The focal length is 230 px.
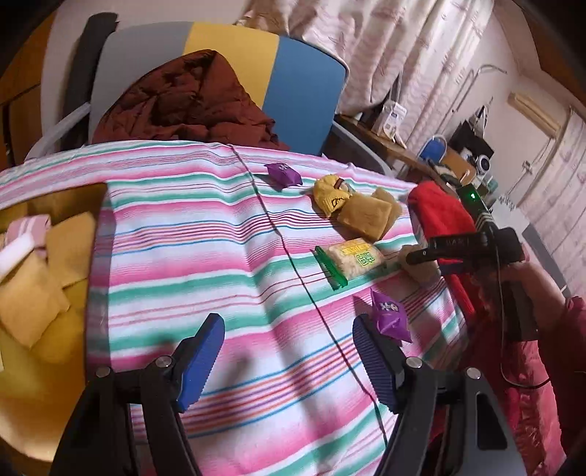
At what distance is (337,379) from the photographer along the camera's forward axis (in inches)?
6.87

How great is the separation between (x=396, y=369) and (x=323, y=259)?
0.197 m

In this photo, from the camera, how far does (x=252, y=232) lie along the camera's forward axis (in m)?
0.268

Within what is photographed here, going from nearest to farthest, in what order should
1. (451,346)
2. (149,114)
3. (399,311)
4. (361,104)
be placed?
1. (399,311)
2. (451,346)
3. (149,114)
4. (361,104)

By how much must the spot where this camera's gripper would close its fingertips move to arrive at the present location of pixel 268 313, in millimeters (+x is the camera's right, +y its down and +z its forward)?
(-18, 20, 76)

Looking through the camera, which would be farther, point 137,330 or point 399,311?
point 399,311

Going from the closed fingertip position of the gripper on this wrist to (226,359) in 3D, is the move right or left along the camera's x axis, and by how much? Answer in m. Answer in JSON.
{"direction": "left", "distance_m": 0.048}

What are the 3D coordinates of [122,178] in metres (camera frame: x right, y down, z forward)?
(-0.241, -0.112, 0.248)

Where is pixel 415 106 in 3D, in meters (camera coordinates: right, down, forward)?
(0.860, -1.010, 1.090)

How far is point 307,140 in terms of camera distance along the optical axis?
0.977 metres

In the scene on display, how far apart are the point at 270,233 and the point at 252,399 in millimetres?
183

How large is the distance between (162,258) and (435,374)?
0.228 m

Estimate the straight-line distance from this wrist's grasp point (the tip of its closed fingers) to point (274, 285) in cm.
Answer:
9.4

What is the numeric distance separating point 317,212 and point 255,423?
292 mm

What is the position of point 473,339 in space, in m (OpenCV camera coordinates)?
(0.294, 0.133, 0.247)

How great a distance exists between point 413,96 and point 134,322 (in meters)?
1.663

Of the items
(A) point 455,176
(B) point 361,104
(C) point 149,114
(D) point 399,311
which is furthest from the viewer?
(A) point 455,176

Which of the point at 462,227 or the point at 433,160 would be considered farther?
the point at 433,160

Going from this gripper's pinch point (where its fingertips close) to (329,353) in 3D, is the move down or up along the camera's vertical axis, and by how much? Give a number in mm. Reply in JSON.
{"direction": "down", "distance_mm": 55}

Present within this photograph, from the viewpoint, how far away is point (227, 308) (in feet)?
0.626

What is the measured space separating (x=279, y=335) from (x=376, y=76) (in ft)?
4.555

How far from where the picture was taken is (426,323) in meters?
0.261

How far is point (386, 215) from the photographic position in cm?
29.7

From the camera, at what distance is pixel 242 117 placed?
0.622 meters

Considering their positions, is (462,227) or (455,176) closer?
(462,227)

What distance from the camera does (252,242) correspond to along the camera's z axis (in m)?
0.260

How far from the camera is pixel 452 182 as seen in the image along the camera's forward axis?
1.480 m
